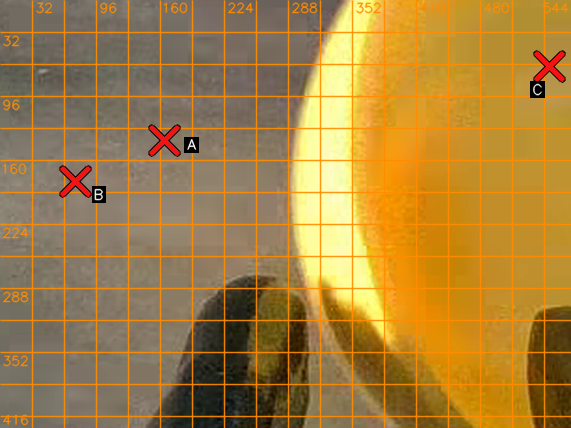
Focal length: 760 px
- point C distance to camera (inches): 6
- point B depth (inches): 6
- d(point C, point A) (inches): 3
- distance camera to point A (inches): 6
